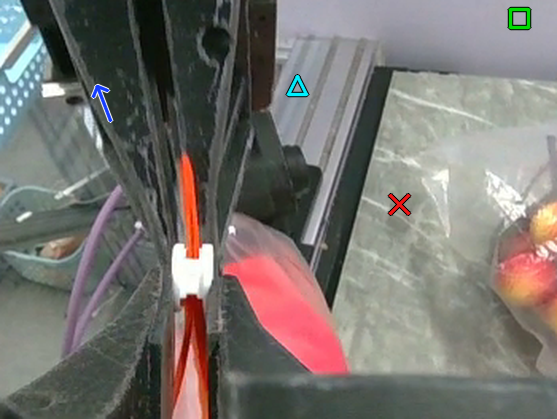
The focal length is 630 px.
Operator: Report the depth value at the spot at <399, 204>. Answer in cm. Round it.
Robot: 56 cm
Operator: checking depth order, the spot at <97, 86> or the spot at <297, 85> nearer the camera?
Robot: the spot at <97, 86>
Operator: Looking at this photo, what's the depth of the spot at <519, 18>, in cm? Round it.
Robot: 62 cm
